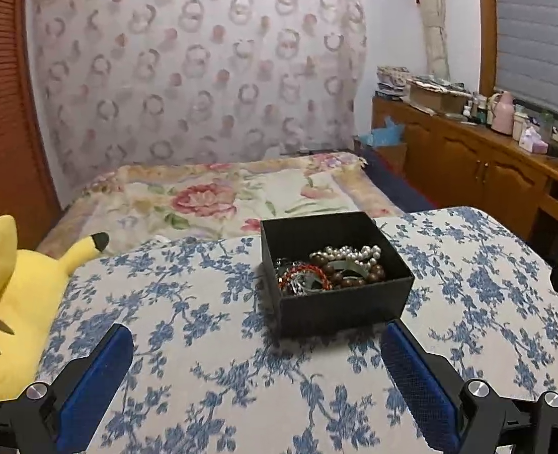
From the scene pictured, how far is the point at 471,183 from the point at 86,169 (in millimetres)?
2435

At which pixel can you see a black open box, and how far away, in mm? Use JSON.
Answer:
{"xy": [339, 303], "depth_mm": 258}

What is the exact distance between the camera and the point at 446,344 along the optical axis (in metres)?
0.26

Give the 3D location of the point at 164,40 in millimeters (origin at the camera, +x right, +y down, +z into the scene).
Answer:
(-713, -1210, 1636)

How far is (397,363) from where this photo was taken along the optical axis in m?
0.10

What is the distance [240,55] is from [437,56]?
1.38 metres

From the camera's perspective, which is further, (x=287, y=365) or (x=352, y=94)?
(x=352, y=94)

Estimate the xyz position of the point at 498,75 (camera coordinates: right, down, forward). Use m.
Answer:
(1.434, -0.983, 1.450)

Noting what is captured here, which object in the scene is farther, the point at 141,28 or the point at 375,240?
the point at 141,28

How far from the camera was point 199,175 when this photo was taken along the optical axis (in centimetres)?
135.8

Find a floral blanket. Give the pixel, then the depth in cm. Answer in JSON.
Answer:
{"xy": [228, 197], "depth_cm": 117.1}

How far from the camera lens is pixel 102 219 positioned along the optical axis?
955 mm

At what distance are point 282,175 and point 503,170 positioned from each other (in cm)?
108.0

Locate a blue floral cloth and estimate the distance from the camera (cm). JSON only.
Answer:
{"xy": [208, 399], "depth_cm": 21.9}

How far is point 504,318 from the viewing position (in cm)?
27.6

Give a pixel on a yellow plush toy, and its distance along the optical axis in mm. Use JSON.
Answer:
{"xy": [2, 318], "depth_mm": 364}

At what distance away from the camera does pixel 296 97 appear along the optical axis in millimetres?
2048

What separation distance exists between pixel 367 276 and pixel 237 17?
2016 mm

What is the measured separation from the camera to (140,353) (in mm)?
253

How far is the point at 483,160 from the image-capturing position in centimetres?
130.5

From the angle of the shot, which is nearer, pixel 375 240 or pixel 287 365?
pixel 287 365

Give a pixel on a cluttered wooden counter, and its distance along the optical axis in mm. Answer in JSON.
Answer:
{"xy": [510, 147], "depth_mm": 1149}
